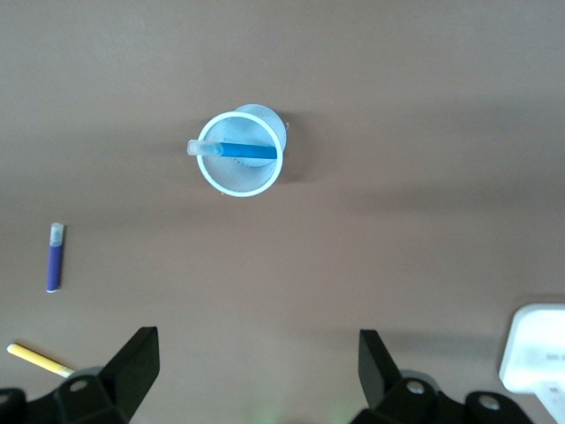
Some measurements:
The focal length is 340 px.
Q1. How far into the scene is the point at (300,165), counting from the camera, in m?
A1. 0.451

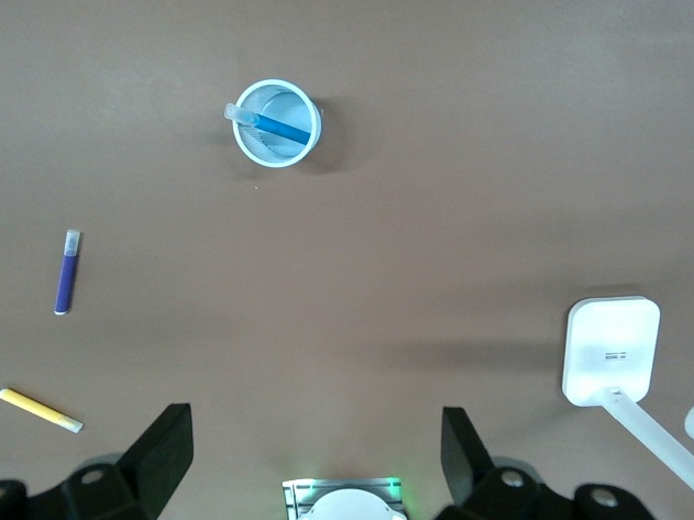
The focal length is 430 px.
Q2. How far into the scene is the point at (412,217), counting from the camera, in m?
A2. 0.572

